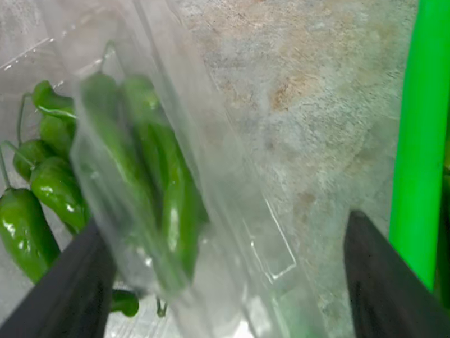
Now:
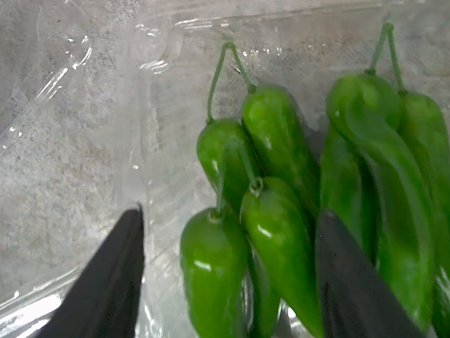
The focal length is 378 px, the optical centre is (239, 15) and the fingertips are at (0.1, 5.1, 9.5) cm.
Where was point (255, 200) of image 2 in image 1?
[35, 172]
